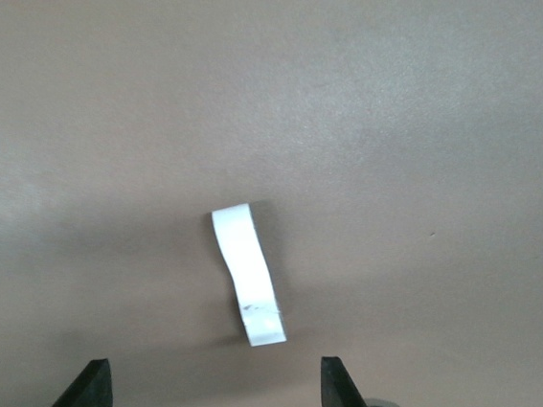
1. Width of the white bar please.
0.7in.
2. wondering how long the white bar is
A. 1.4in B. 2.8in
B.
